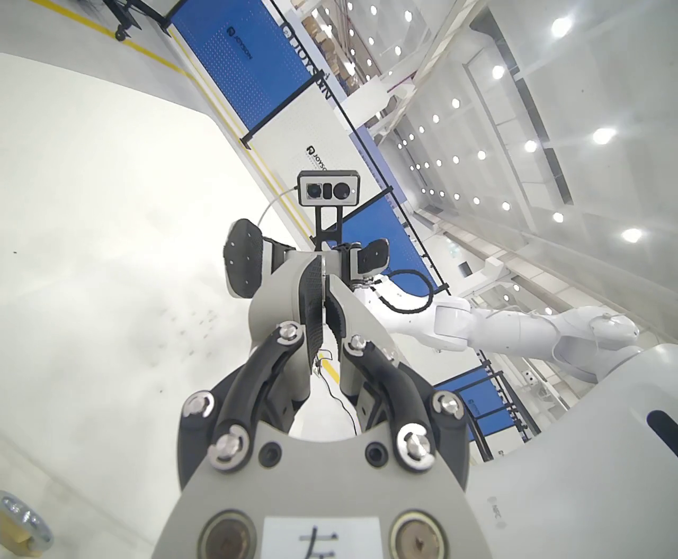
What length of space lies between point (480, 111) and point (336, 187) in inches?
256.68

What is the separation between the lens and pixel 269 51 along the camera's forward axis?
2210 mm

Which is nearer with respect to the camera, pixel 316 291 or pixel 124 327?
pixel 316 291

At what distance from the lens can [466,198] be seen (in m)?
6.794

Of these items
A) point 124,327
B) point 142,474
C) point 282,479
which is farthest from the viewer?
point 124,327

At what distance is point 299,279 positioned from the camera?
0.342ft

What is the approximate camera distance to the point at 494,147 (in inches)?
203.21

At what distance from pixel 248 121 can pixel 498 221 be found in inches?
252.15

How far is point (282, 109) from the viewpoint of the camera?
7.972 feet

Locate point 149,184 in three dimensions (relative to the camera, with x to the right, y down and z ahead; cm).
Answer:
(-24.7, -13.0, 33.5)

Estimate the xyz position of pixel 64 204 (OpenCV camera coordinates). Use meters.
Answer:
(-0.253, -0.072, 0.224)

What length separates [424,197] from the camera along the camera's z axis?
7.250 m

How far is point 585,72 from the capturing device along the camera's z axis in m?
3.002

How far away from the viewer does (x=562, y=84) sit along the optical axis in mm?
3375

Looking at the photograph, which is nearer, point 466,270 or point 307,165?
point 307,165

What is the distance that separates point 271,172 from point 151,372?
9.121 feet

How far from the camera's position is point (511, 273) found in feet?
18.889

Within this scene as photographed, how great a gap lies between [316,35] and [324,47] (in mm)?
306

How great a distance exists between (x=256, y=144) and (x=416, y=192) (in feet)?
18.771

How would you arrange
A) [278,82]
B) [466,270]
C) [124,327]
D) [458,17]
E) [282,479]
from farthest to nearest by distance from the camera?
[466,270] > [458,17] > [278,82] > [124,327] > [282,479]

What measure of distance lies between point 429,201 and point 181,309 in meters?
7.964

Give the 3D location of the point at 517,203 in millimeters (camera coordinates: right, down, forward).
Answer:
(4173, -1693, 5469)
